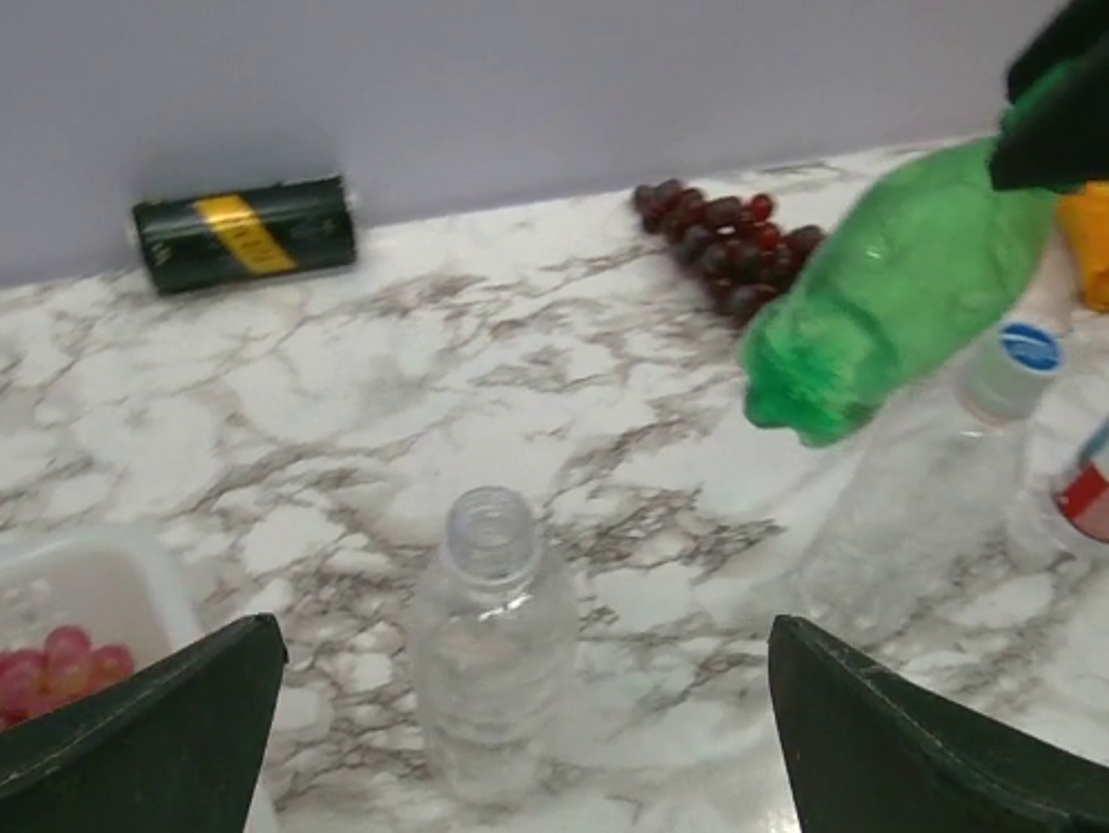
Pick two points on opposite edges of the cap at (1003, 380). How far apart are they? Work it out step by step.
Actual span ~ 3.8 cm
Edge pixels: (981, 413), (1039, 328)
Span in pixels = sqrt((1039 - 981)**2 + (413 - 328)**2) = 103 px
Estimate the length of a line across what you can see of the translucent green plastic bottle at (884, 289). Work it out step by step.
Actual span ~ 5.6 cm
Edge pixels: (832, 237), (950, 355)
Span in pixels = sqrt((950 - 832)**2 + (355 - 237)**2) = 167 px
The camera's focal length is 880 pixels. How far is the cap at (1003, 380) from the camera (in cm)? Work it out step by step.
Distance = focal length * actual span / span in pixels = 880 * 3.8 / 103 = 32.5 cm
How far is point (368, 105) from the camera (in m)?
0.575
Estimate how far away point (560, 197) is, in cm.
68.2
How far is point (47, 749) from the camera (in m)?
0.089
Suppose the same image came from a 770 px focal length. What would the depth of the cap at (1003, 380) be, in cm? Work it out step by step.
Distance = focal length * actual span / span in pixels = 770 * 3.8 / 103 = 28.4 cm
